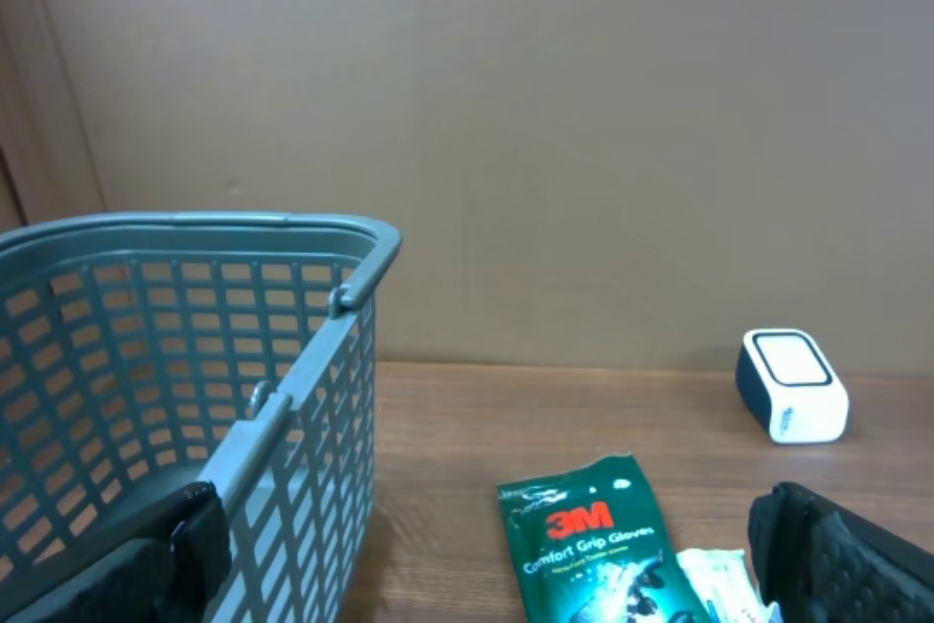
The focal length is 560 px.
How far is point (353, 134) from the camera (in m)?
0.674
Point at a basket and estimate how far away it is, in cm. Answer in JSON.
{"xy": [134, 321], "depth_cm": 50.6}
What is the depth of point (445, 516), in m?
0.537
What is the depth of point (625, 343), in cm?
76.9
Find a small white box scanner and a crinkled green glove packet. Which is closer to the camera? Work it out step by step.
Small white box scanner: pixel (786, 379), depth: about 63.1 cm
Crinkled green glove packet: pixel (594, 561), depth: about 44.6 cm
Comparison: 44.6 < 63.1
Closer: crinkled green glove packet
